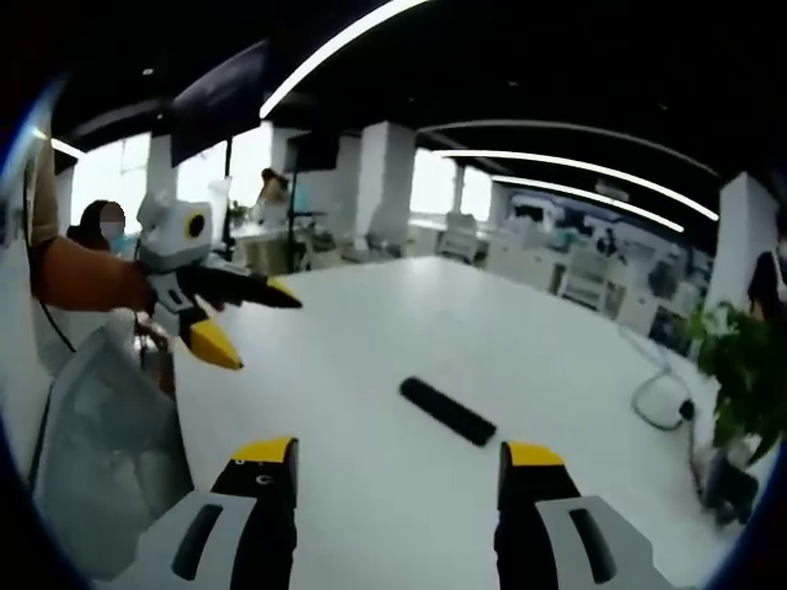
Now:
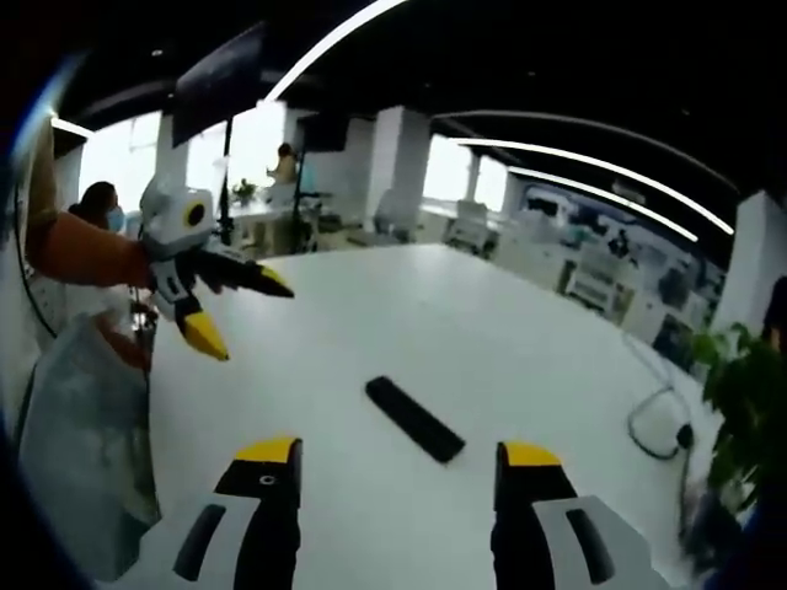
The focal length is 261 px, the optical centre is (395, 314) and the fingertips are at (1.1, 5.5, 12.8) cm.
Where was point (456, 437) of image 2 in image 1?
[488, 424]
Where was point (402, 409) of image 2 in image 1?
[436, 404]
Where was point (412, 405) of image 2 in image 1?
[445, 399]
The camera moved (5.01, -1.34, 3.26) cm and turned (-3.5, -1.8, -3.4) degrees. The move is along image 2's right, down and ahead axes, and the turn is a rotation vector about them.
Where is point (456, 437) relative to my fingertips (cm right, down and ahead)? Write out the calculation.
Same point in image 1: (488, 424)
Lens distortion: too large to triangulate
Estimated depth ≈ 27.4 cm
Right of the camera ≈ 7.0 cm
Down from the camera ≈ 14.4 cm
Offset = (right, down, depth) − fingertips = (7.0, 14.4, 27.4) − (1.1, 5.5, 12.8) = (5.9, 8.9, 14.6) cm
Between the fingers? no
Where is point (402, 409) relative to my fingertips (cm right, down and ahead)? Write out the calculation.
Same point in image 1: (436, 404)
Lens distortion: small
With the camera's turn undone = (436, 404) rotated by (3.5, 1.8, 3.4) degrees = (439, 389)
Disparity in x = 439 − 402 = 37 px
Pixels from centre = 439 − 395 = 44 px
Depth = (focal length × move right − pixels from centre × move ahead) ÷ disparity = (261 × 5.01 − 44 × 3.26) ÷ 37 = (1307.61 − 143.44) ÷ 37 = 1164.17 ÷ 37 = 31.5 cm
Right of the camera ≈ 0.9 cm
Down from the camera ≈ 12.2 cm
Offset = (right, down, depth) − fingertips = (0.9, 12.2, 31.5) − (1.1, 5.5, 12.8) = (-0.2, 6.7, 18.7) cm
Between the fingers? no
